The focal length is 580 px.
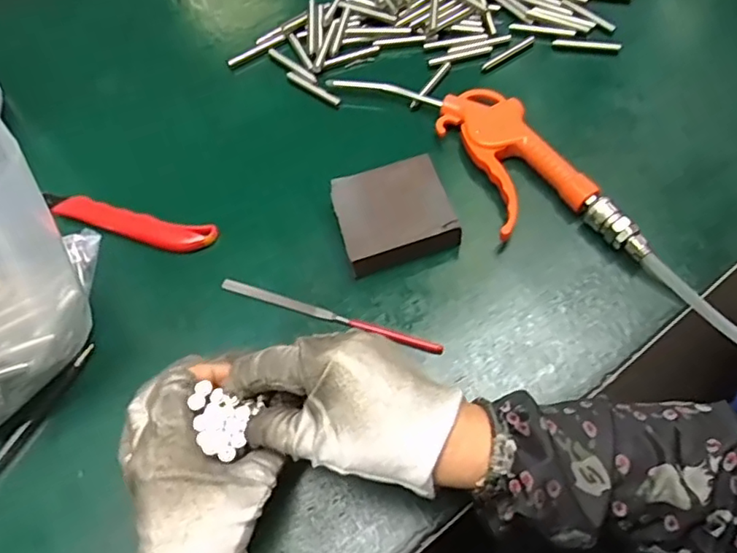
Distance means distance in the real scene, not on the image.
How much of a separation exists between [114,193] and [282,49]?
0.676 ft

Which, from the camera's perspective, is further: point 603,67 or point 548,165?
point 603,67

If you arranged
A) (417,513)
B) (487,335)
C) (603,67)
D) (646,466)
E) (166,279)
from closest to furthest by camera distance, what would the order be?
(646,466), (417,513), (487,335), (166,279), (603,67)

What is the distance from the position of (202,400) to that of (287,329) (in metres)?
0.097

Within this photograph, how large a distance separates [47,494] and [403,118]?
362mm

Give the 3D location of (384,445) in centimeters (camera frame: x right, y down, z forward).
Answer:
(0.8, 7.9, 27.4)

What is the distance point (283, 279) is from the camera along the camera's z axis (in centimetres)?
42.2

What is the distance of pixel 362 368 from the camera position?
0.931 ft

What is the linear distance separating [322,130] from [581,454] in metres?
0.354

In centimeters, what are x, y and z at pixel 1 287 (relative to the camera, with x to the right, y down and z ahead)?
(-21.5, 0.6, 35.4)

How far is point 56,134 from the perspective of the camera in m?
0.541

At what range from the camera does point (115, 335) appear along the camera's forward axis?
416 millimetres

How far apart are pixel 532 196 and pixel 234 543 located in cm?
30.3

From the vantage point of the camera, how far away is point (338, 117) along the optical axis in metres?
0.506

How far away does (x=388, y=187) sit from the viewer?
406mm

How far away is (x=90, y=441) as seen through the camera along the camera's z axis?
14.96 inches

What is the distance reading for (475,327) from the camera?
387 millimetres

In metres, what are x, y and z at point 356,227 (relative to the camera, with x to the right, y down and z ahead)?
(-0.008, -0.034, 0.401)

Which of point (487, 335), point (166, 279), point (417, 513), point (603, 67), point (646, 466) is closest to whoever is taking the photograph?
point (646, 466)

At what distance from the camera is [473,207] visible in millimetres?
440

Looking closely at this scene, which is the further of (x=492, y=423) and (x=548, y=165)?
(x=548, y=165)

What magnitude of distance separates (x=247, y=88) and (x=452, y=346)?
1.011 feet

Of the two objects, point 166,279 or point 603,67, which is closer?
point 166,279
